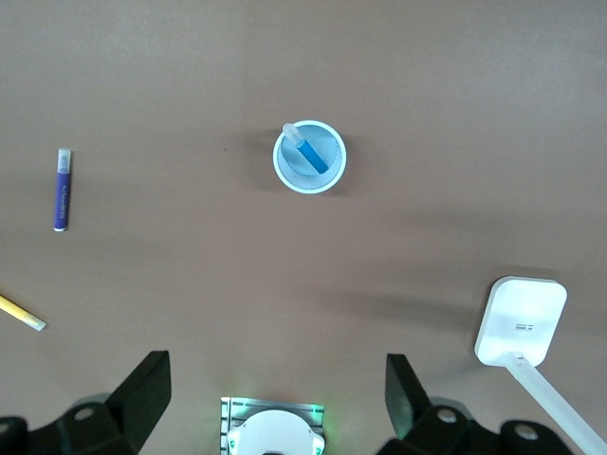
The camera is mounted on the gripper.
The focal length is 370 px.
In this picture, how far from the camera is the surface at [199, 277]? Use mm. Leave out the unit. 609
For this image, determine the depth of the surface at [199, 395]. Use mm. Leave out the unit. 687
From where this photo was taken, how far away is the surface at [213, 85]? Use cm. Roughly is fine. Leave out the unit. 52
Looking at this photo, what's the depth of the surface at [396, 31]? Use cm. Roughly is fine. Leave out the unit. 49
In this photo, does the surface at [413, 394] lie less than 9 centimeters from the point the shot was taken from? no
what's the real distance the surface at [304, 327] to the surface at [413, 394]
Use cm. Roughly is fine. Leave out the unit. 53
